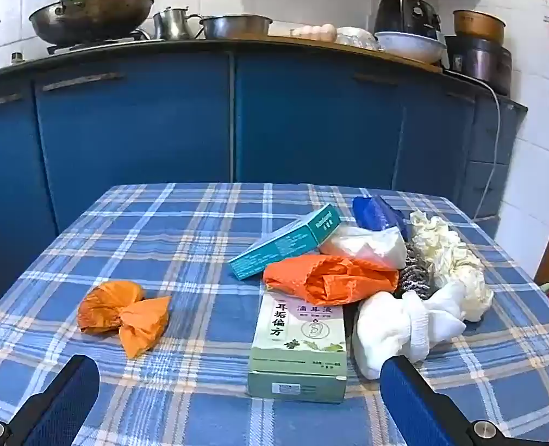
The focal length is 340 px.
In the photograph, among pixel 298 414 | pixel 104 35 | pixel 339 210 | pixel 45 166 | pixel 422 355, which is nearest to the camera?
pixel 298 414

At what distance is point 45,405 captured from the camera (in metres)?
0.06

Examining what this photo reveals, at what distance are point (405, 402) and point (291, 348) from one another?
0.348 ft

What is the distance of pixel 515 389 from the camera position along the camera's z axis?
17.3 cm

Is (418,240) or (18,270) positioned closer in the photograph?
(418,240)

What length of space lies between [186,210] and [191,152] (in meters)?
0.26

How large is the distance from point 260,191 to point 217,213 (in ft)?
0.33

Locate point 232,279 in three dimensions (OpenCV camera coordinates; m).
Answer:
(-0.037, 0.050, 0.290)

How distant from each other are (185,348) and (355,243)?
14.7 cm

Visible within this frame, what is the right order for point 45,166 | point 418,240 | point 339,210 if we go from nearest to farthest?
point 418,240 → point 339,210 → point 45,166

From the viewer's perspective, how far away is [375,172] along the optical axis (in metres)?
0.87

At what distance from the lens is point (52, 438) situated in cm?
5.8

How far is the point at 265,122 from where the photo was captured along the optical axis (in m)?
0.69

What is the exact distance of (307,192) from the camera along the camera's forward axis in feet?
1.66

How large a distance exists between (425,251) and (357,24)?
127.1cm

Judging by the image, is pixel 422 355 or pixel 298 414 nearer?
pixel 298 414

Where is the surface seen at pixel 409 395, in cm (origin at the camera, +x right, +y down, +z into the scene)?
(4.1, 4.8, 8.3)

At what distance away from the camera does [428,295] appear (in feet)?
0.81

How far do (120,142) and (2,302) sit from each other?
411 mm

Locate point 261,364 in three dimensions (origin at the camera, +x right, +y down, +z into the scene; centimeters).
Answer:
(-0.6, 7.8, 17.4)

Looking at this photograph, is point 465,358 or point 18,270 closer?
point 465,358

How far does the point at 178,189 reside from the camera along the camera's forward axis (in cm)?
50.1

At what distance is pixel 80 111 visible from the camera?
0.52 metres
